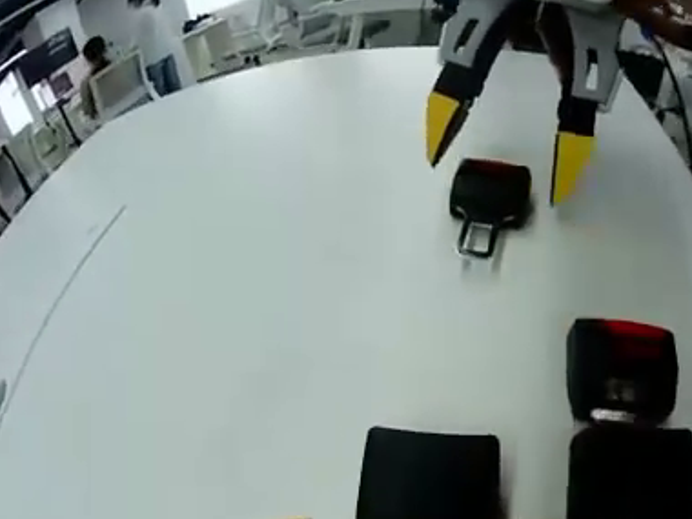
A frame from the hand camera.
[request] What distance is the spot at pixel (204, 199) from the camera at?
1. 0.338 meters 2. 0.218 meters
[reply] 1
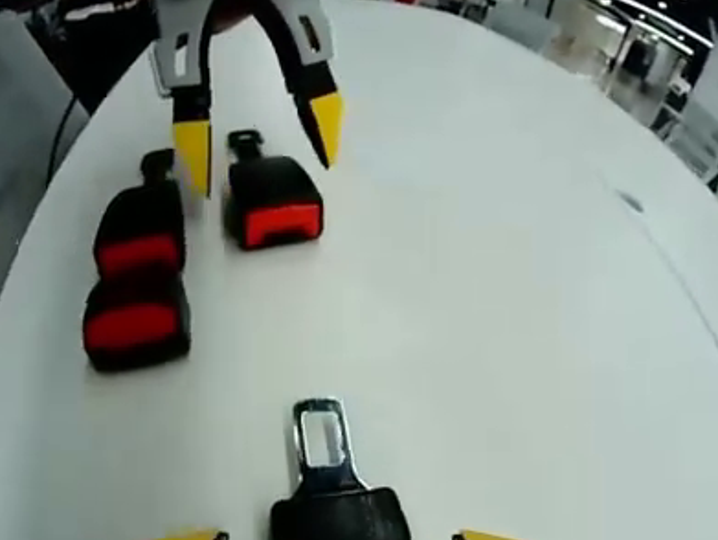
[request] What distance is the spot at pixel (287, 37) from the camera at?
1. 0.438 meters 2. 0.209 meters 3. 0.916 meters
[reply] 2
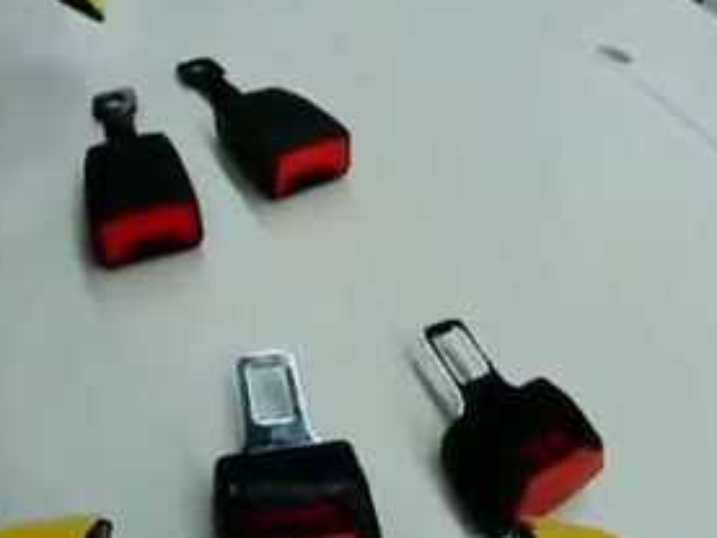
[request] What distance is the spot at pixel (151, 316) from the camera at?
1. 0.110 meters 2. 0.226 meters
[reply] 2
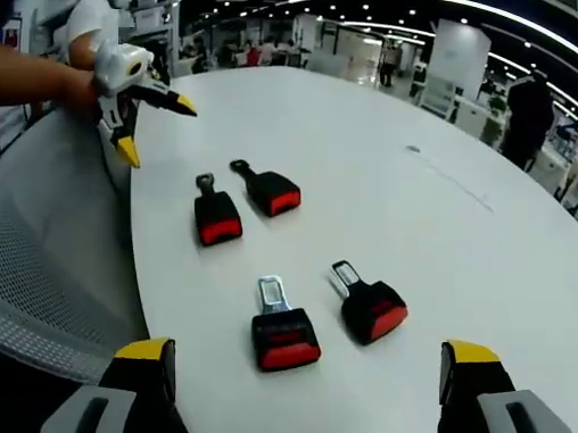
[request] What distance is the spot at pixel (192, 348) from the camera at?
1. 0.323 meters 2. 0.101 meters 3. 0.181 meters
[reply] 3
